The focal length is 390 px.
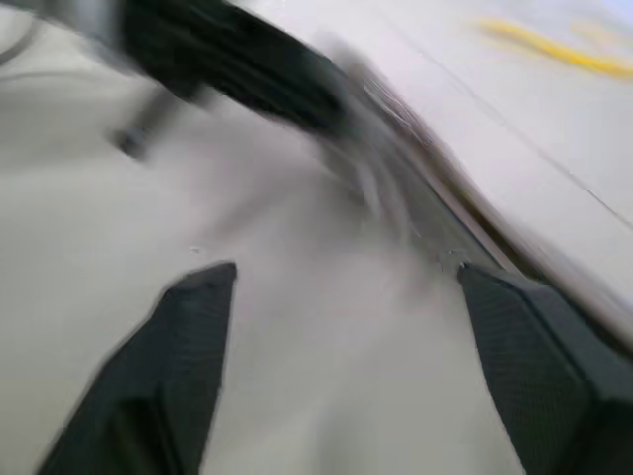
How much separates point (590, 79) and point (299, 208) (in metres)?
0.355

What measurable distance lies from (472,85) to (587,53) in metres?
0.180

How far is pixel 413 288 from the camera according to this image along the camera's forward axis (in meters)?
0.202

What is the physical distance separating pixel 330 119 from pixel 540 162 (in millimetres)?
218

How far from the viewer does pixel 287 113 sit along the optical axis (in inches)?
6.17

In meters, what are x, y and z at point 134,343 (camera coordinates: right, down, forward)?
(-0.030, 0.018, 0.066)

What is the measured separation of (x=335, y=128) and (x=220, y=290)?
3.61 inches

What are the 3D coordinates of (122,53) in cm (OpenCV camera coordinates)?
(-7.8, -7.6, 15.9)

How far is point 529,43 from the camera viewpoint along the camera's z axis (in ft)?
1.316

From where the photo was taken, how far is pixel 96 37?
16.2 centimetres

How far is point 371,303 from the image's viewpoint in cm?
19.2

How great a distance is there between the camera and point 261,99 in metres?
0.157

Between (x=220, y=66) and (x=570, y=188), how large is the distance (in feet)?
0.860

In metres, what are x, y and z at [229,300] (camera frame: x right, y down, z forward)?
(-0.020, 0.016, 0.097)

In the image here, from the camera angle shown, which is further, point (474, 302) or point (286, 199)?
point (286, 199)

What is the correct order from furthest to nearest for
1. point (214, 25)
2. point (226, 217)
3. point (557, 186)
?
1. point (557, 186)
2. point (226, 217)
3. point (214, 25)

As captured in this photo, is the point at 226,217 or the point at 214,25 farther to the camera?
the point at 226,217

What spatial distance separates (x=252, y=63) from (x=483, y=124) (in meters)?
0.226

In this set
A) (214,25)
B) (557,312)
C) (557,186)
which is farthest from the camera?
(557,186)

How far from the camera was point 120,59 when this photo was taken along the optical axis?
0.165 m

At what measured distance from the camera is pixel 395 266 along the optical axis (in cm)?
20.8

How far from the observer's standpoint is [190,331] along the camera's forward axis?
0.070 m
